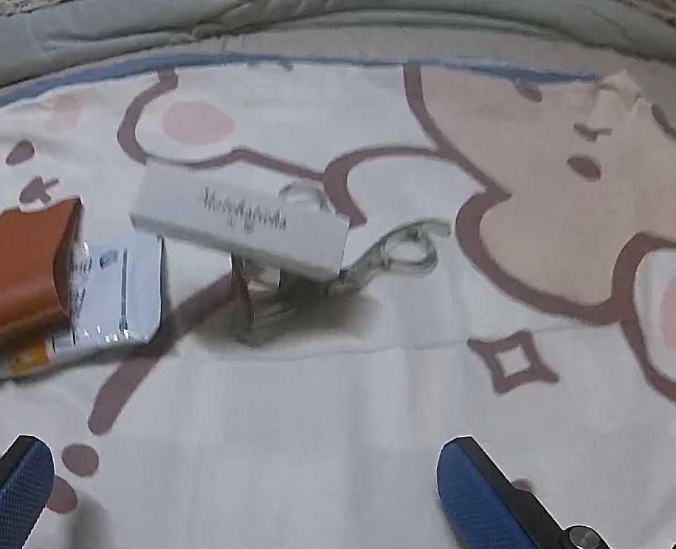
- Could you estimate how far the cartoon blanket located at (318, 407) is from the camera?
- 13.3 cm
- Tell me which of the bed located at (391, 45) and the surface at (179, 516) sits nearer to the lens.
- the surface at (179, 516)
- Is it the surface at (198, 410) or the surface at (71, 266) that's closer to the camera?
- the surface at (198, 410)
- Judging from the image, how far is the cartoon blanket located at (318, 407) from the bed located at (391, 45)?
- 44.8 cm
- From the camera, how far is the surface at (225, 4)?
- 49.4 cm
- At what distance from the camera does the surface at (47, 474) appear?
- 8.5 cm
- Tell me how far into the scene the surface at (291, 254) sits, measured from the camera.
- 13.3 cm
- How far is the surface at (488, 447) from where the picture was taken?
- 12.4 cm
